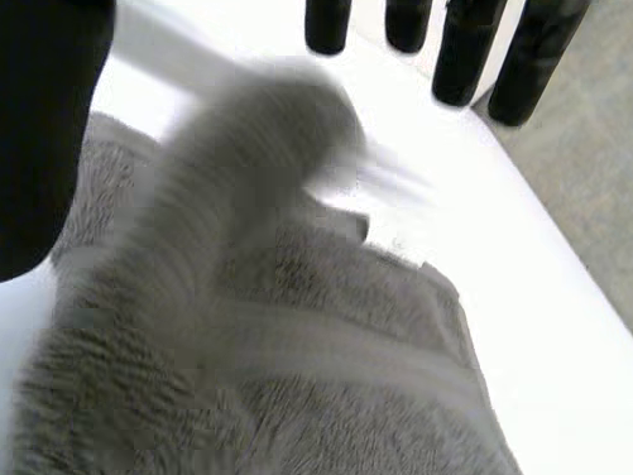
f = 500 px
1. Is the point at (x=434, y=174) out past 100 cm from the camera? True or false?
False.
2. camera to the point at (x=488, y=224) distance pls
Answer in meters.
Its depth is about 0.52 m.
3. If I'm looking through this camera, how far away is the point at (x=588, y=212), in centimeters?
Around 65 cm.
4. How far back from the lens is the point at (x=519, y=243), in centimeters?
It's 54 cm away.
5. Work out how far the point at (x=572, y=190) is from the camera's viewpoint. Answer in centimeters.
68 cm or so.
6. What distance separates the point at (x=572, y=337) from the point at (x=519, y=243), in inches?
Best guess: 5 in.
